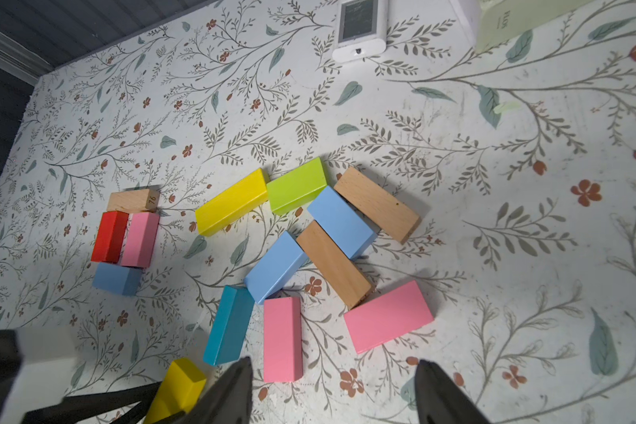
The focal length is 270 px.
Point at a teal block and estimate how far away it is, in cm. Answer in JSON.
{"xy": [230, 325], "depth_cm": 22.9}
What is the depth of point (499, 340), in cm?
17.8
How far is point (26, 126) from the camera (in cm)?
54.1
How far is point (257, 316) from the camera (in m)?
0.250
